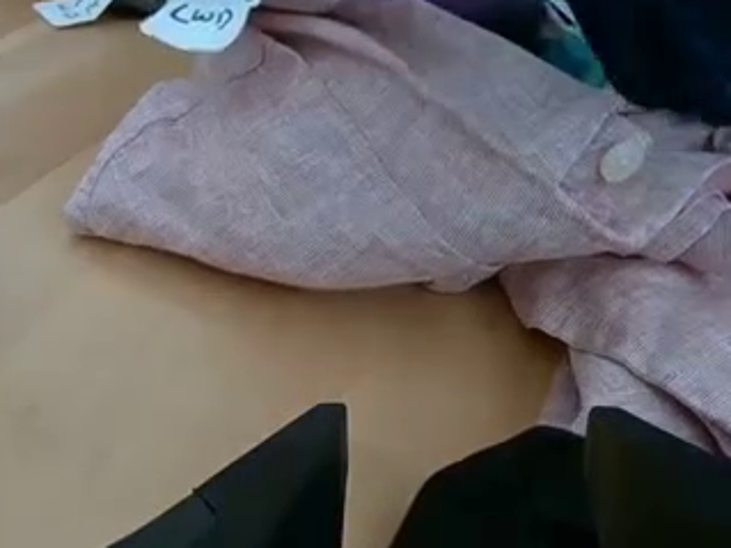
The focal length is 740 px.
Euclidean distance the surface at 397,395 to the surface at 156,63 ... 0.240 m.
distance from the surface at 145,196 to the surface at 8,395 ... 0.078 m.
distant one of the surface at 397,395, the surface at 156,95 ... The surface at 156,95.
